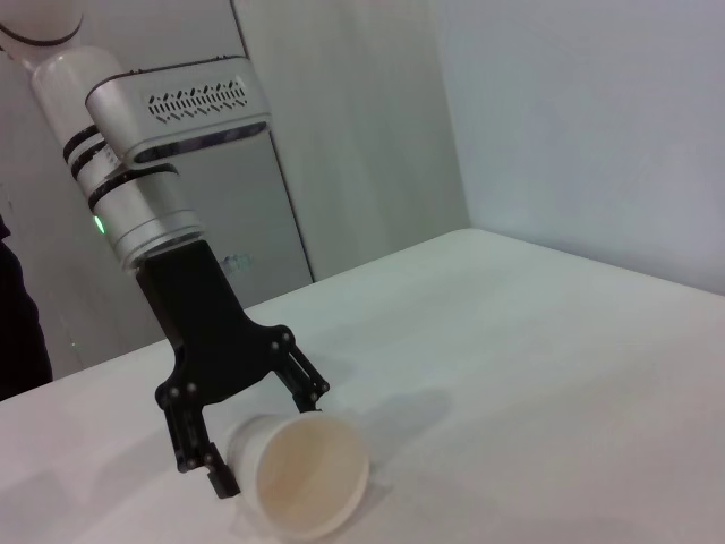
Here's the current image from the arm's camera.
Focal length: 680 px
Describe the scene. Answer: A white and silver robot arm with a black two-fingered gripper reaches down over a white table. A white cup lies on its side at the gripper's fingers, with its open end facing the camera. Pale grey and white walls or panels stand behind the table.
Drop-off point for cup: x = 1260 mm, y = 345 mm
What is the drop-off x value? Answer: The drop-off x value is 1260 mm.
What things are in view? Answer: A robot arm with a black gripper, a cup, a white table and pale walls or panels are in view.
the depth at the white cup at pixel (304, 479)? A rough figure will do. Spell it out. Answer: four hundred twenty-four millimetres
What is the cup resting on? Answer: The white table
